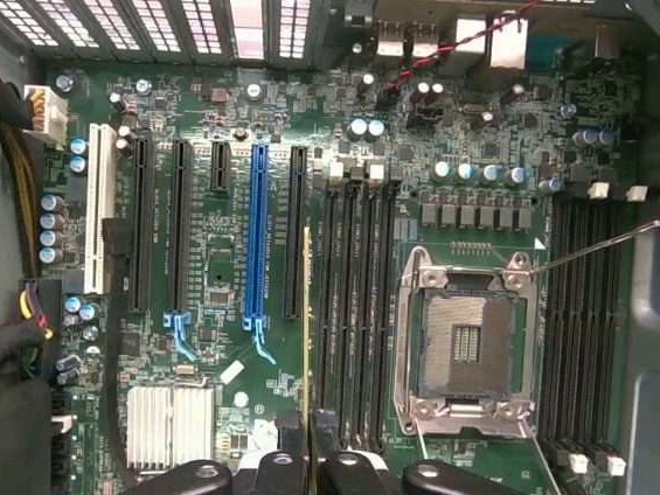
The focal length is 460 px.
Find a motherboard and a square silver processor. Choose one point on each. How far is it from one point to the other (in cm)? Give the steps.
Motherboard: pixel (419, 203), depth ≈ 24.8 cm
Square silver processor: pixel (469, 327), depth ≈ 24.9 cm
Offset in the image plane ≈ 7.2 cm
Depth offset = 24.9 − 24.8 = 0.1 cm
Straight-line distance = √(offset in the image plane² + depth offset²) = √(7.2² + 0.1²) = 7.2 cm
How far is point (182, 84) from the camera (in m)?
0.24
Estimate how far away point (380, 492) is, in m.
0.09
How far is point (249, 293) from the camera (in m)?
0.24
